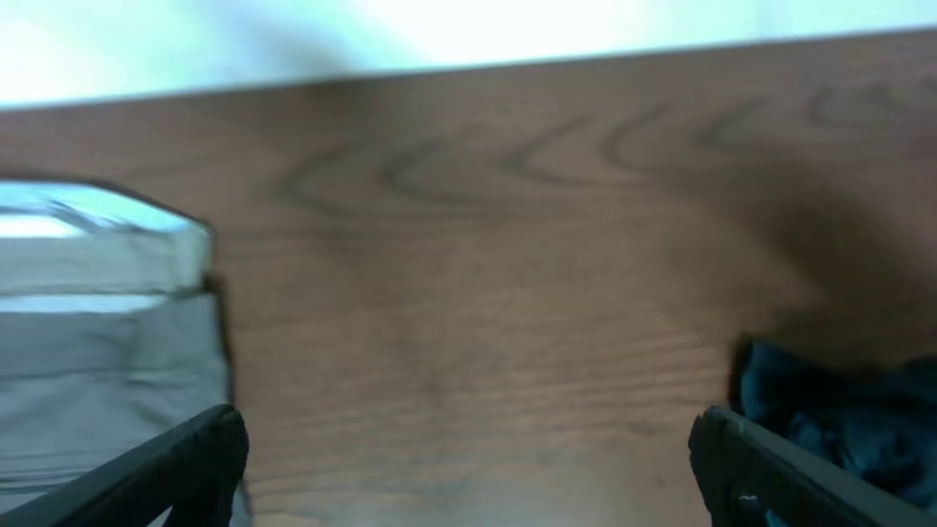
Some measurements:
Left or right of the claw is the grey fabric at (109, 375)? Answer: left
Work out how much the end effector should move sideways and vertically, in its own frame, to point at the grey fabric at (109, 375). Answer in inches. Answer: 9.0 in to the left / 4.7 in down
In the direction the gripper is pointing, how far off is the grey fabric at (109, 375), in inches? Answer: about 6.4 in
